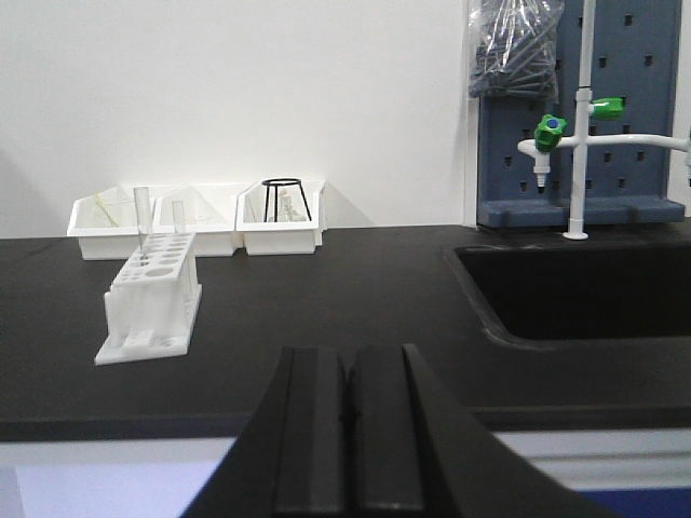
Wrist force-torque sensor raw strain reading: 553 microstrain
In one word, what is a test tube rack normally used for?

Holding

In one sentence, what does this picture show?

A robot gripper's dark jaws point toward a black lab bench with a white rack, white plastic bins, and a sink with green-handled taps.

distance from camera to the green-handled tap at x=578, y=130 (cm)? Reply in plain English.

I'd estimate 101.0cm.

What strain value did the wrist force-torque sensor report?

553 microstrain

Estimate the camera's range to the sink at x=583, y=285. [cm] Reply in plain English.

101.2cm, roughly.

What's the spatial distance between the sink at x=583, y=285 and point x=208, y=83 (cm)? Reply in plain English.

I get 86.7cm.

